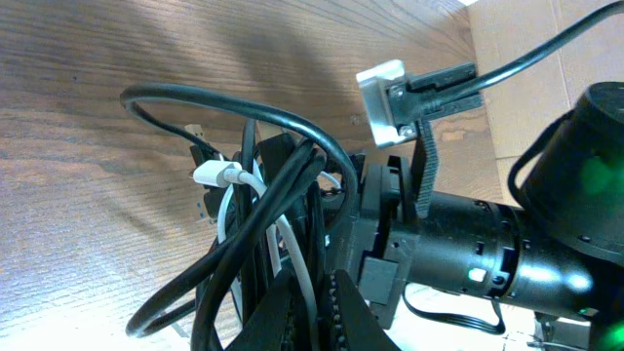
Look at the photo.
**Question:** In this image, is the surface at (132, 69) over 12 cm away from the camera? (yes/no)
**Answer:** yes

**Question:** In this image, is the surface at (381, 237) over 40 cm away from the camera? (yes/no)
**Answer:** no

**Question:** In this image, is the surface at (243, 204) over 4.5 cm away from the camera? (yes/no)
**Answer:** yes

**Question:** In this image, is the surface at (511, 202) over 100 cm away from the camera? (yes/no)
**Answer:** no

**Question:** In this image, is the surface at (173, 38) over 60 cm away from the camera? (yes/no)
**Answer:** no

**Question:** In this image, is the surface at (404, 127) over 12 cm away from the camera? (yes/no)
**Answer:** yes

